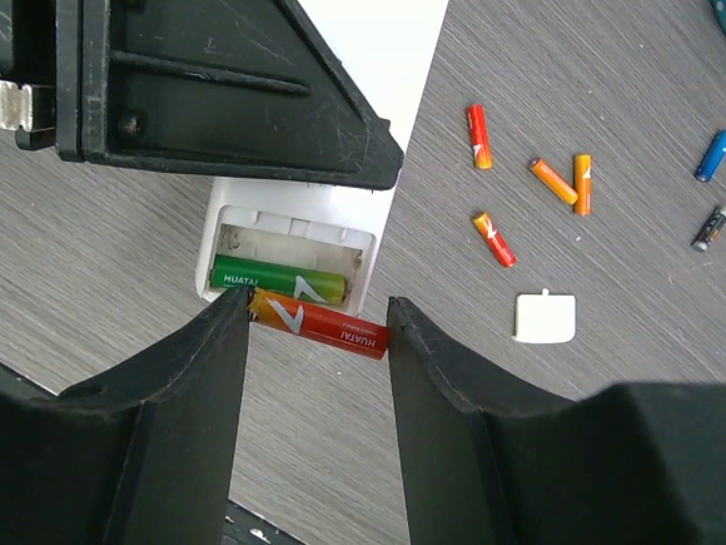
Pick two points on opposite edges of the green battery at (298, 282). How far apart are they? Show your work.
Real size: about 4.2 cm
Edges: (212, 270), (347, 290)
Size in pixels = sqrt((347 - 212)^2 + (290 - 270)^2) = 136 px
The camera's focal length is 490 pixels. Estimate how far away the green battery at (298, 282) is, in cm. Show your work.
Depth = focal length * real size / size in pixels = 490 * 4.2 / 136 = 15.1 cm
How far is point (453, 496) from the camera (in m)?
0.073
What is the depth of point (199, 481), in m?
0.090
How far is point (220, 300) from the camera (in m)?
0.132
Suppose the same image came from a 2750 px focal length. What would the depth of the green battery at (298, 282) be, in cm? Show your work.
Depth = focal length * real size / size in pixels = 2750 * 4.2 / 136 = 84.9 cm
